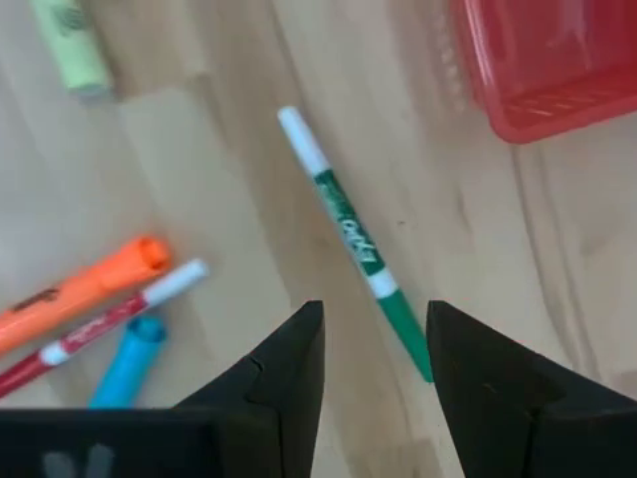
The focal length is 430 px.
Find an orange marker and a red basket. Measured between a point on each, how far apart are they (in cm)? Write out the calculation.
Orange marker: pixel (140, 260), depth ~ 18.6 cm
Red basket: pixel (576, 61), depth ~ 17.4 cm
Gap in the image plane ~ 20.0 cm
Depth gap = 18.6 - 17.4 = 1.2 cm
Straight-line distance = sqrt(gap in the image plane**2 + depth gap**2) = sqrt(20.0**2 + 1.2**2) = 20.0 cm
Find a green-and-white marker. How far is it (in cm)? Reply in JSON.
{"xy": [393, 304], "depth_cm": 18.8}
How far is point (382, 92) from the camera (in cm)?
18.2
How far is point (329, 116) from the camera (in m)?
0.185
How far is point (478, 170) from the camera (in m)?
0.186
